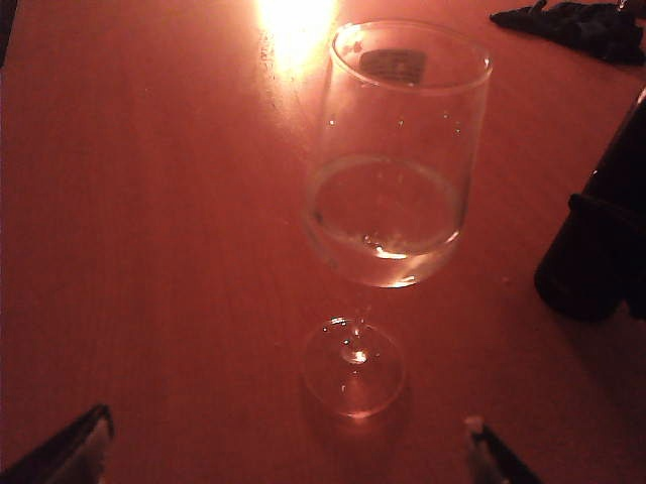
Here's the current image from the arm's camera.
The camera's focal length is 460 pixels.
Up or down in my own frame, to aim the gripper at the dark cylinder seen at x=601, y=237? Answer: Down
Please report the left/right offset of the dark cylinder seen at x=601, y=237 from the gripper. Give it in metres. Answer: 0.187 m to the right
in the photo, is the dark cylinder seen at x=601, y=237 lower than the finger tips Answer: No
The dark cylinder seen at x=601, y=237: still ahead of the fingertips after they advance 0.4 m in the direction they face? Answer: No
